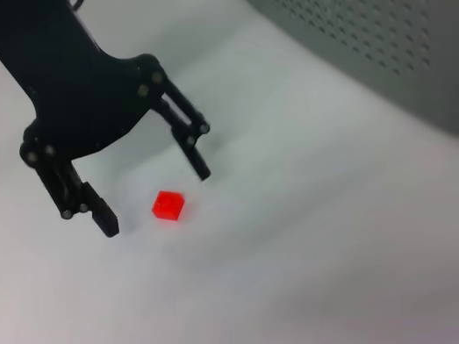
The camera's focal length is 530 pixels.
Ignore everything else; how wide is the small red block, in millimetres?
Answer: 18mm
